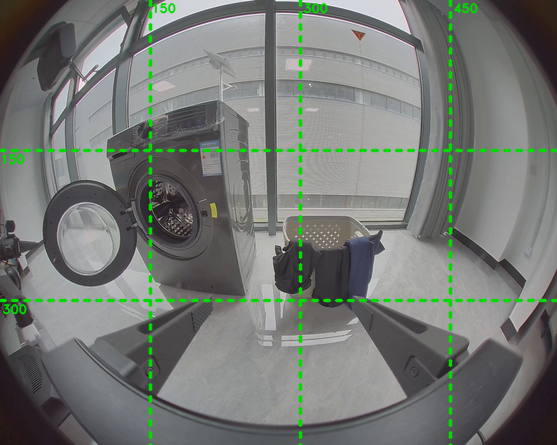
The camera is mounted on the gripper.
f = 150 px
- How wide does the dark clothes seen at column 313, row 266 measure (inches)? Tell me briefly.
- 6.4 inches or so.
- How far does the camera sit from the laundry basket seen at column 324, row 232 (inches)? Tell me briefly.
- 31.5 inches from the camera.
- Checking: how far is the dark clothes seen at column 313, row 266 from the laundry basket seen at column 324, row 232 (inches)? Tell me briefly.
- About 11.7 inches.
